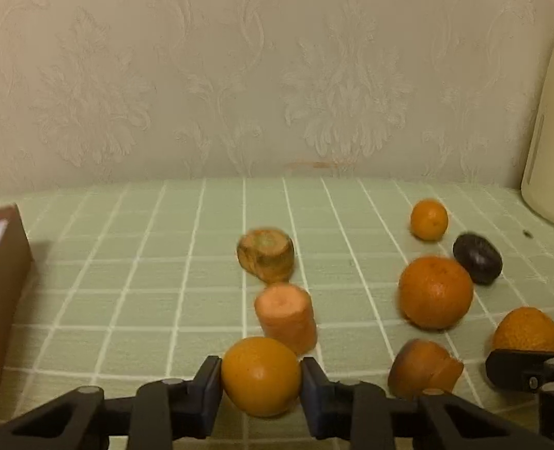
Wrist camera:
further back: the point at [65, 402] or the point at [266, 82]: point at [266, 82]
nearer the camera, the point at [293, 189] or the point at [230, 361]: point at [230, 361]
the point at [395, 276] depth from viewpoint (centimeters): 25.2
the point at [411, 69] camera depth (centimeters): 37.6
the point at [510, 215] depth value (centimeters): 35.1
